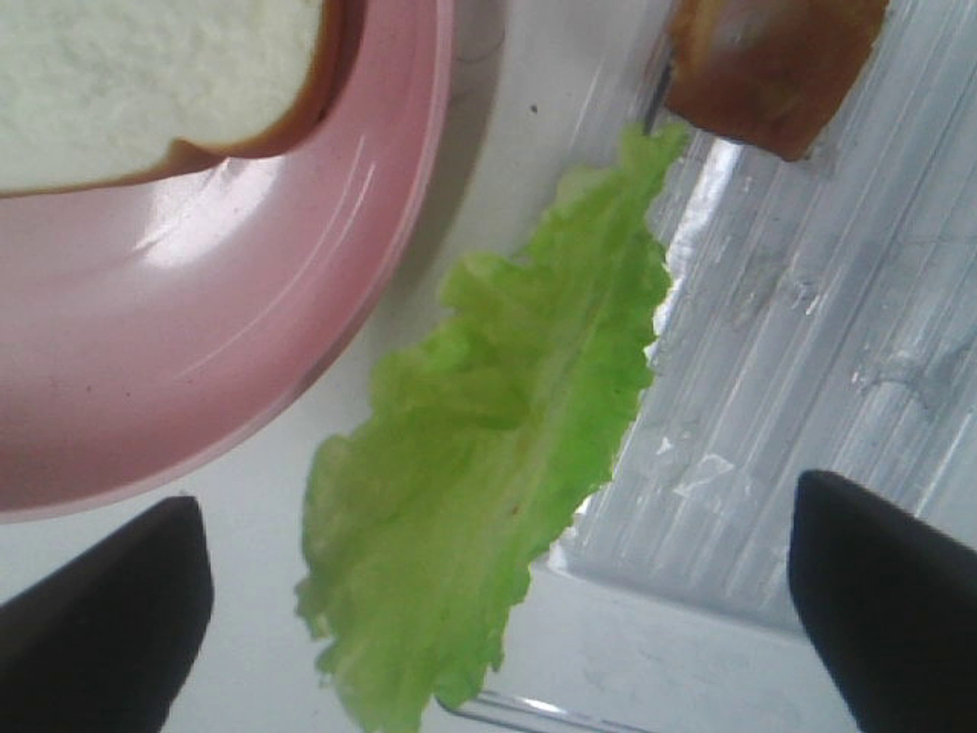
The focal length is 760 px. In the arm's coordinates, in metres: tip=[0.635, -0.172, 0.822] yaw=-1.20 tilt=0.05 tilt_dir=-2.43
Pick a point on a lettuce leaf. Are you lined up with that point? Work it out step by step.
Lettuce leaf: pixel (489, 460)
Going straight down, the gripper lands at: (487, 508)
Error right in the picture ≈ -0.001 m
Error up in the picture ≈ 0.009 m
Picture right, in the arm's axes = (cos(yaw), sin(yaw)) = (cos(-1.20), sin(-1.20)) = (0.362, -0.932)
Picture up, in the arm's axes = (-sin(yaw), cos(yaw)) = (0.932, 0.362)
Move = error right * picture right + error up * picture up = -0.001 * (0.362, -0.932) + 0.009 * (0.932, 0.362) = (0.008, 0.004) m
New position = tip + move = (0.635, -0.172) + (0.008, 0.004) = (0.643, -0.168) m
Length of the move = sqrt(0.008^2 + 0.004^2) = 0.009 m
Lined up (within 0.02 m)? 0.009 < 0.02, so yes
